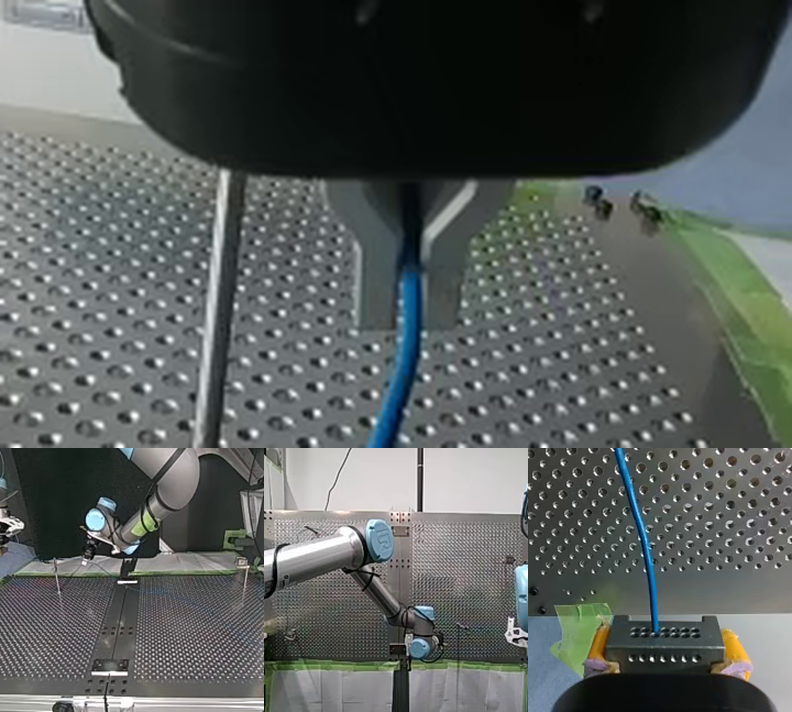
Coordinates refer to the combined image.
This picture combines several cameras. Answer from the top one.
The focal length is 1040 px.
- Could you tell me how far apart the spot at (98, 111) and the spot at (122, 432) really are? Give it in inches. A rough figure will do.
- 34 inches.
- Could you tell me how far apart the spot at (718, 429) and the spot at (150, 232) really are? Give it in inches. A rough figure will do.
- 11 inches.
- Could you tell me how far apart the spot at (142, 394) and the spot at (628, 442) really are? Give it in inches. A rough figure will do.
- 7 inches.
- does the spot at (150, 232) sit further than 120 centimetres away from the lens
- No.
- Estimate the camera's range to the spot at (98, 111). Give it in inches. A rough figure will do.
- 45 inches.
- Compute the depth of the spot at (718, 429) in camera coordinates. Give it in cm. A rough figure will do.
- 40 centimetres.
